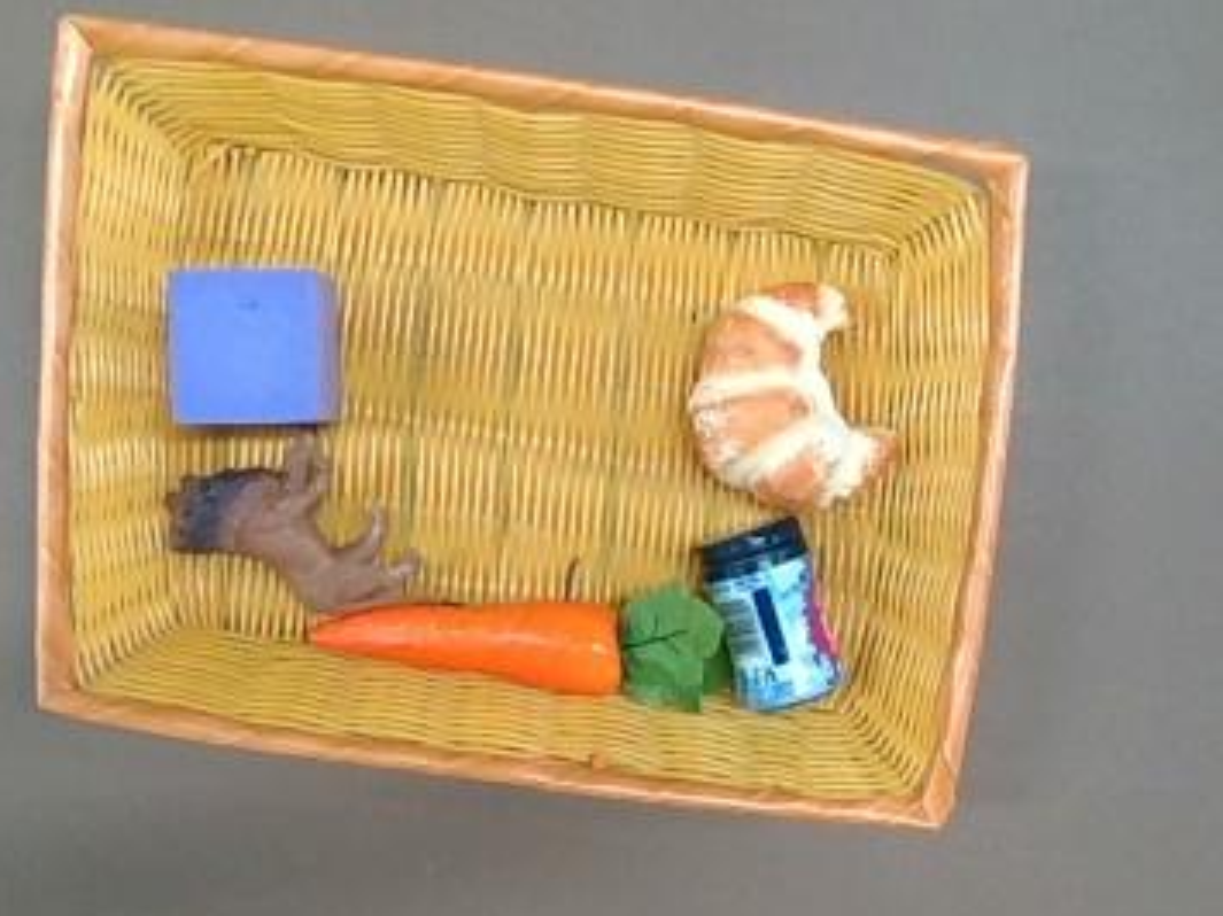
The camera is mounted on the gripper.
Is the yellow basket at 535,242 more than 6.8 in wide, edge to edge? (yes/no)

Yes

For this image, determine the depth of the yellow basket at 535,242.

It's 0.592 m away.

